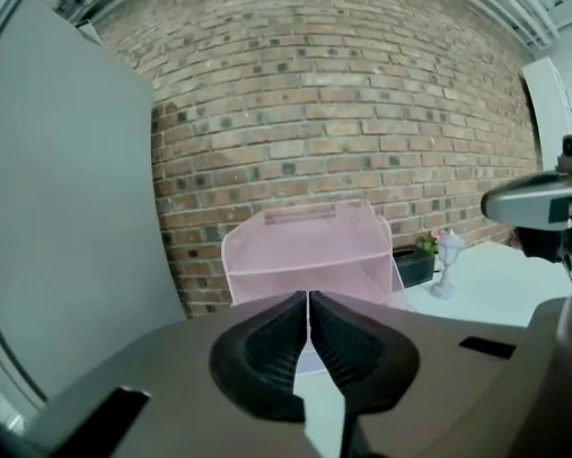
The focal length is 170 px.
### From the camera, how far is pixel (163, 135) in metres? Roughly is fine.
0.48

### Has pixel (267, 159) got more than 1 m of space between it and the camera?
no

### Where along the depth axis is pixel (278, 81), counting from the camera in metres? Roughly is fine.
0.43

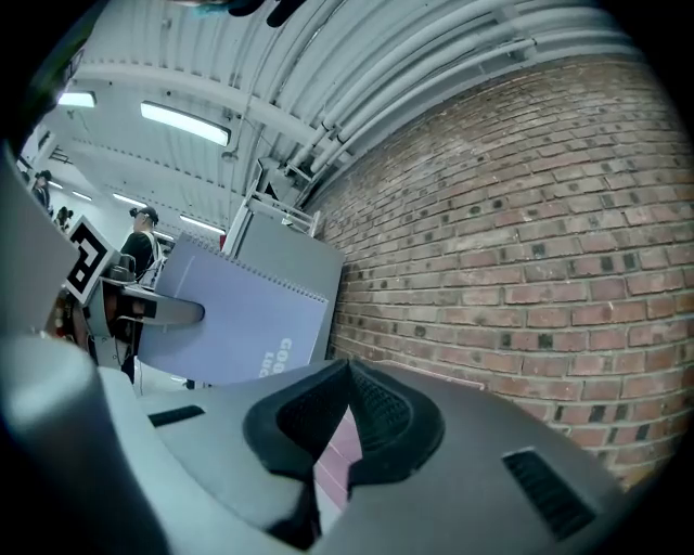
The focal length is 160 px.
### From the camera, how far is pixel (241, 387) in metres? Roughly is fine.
0.06

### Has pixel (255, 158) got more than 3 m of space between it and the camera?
no

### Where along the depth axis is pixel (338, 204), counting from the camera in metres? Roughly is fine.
1.30

